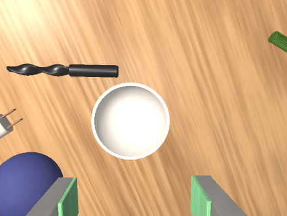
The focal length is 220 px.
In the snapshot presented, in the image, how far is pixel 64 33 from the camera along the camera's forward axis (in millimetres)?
236

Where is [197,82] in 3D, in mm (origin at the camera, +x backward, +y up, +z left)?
(-251, 28, -59)

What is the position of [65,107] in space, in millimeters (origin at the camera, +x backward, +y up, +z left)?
(-248, 1, 87)

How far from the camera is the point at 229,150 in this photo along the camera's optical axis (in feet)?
0.867

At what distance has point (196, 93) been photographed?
0.253m

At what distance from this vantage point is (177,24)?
241mm

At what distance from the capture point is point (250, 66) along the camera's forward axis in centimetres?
25.1

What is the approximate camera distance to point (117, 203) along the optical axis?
0.878 feet

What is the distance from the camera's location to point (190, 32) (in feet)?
0.797

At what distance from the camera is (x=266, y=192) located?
27.4 cm

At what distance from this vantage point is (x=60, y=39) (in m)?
0.237
